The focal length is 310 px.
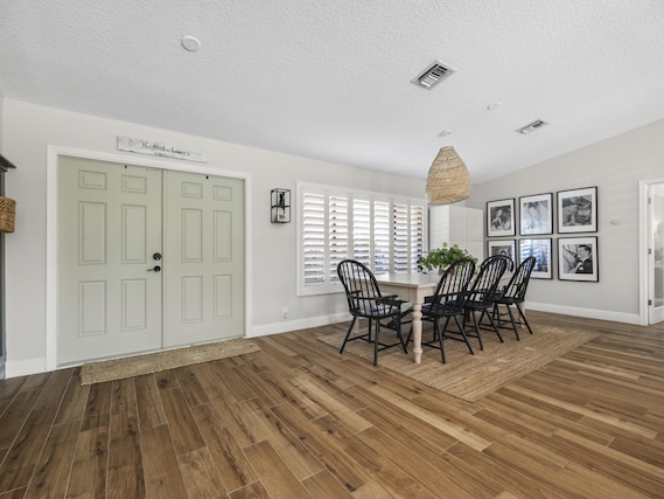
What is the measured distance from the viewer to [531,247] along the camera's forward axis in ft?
18.7

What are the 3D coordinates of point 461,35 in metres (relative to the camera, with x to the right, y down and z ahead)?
(1.01, -1.68, 2.49)

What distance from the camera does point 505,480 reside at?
4.88 feet

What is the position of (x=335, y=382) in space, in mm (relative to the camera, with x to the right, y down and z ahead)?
(19, 1094, 2556)

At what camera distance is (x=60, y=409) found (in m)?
2.08

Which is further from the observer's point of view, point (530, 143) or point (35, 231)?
point (530, 143)

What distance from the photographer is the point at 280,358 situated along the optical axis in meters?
3.13

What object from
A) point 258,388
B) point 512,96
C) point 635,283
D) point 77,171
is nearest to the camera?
point 258,388

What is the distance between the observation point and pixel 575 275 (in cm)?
521

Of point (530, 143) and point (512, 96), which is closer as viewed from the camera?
point (512, 96)

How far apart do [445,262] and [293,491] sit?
2.76 m

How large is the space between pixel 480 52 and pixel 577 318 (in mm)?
4437

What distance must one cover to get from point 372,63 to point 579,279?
486 centimetres

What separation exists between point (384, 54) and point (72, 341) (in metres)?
3.84

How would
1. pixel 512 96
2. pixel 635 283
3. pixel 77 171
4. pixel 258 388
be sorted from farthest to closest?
pixel 635 283, pixel 512 96, pixel 77 171, pixel 258 388

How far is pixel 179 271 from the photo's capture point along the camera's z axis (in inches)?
135

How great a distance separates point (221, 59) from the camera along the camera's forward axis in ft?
7.94

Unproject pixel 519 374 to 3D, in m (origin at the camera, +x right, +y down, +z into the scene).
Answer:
(1.62, 1.08, 2.76)

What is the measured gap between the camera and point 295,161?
429 cm

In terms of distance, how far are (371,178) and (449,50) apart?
260cm

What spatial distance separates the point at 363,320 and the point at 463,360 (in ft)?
5.43

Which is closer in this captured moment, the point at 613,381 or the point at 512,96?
the point at 613,381

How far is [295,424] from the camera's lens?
1.93m
